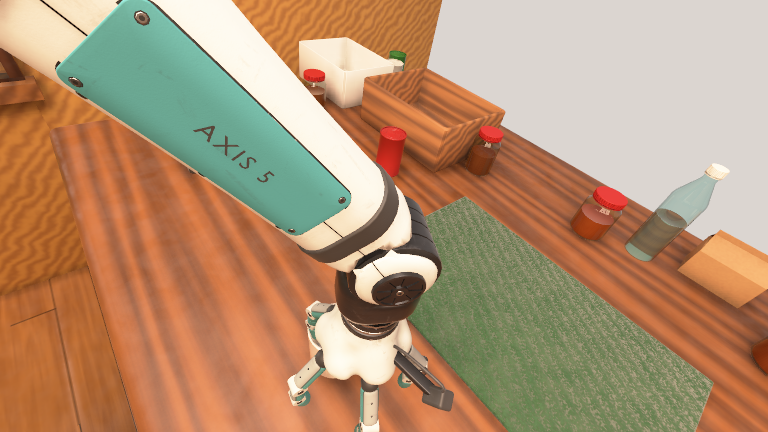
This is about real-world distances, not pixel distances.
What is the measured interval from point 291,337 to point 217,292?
16.2cm

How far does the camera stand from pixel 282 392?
19.91 inches

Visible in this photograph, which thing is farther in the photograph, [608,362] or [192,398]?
[608,362]

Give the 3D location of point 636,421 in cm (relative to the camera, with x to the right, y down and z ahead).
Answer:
(40.2, 32.7, 54.4)

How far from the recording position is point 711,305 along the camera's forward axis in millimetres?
767

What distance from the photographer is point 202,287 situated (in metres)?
0.611

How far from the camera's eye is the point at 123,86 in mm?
123

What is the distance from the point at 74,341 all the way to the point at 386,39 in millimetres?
1878

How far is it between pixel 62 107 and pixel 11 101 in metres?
0.133

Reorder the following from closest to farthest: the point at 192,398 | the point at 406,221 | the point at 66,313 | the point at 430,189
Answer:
the point at 406,221, the point at 192,398, the point at 430,189, the point at 66,313

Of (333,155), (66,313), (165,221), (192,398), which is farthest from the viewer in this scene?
(66,313)

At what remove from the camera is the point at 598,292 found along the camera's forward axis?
74.5 cm

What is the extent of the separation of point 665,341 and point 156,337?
925 millimetres

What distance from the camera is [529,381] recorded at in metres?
0.566

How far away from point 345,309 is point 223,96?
0.649 ft

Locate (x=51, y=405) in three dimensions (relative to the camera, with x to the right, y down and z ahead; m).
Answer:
(-1.078, 0.614, 1.109)

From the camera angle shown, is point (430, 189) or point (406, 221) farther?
point (430, 189)

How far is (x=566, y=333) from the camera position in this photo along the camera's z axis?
0.646m

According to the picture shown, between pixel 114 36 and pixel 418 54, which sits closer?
pixel 114 36

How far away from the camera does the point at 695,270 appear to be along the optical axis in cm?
80.5

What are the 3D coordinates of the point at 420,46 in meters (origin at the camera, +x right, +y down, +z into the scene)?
(0.211, -0.978, 1.973)

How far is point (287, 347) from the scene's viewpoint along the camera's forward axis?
21.87 inches

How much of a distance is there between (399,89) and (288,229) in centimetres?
109.7
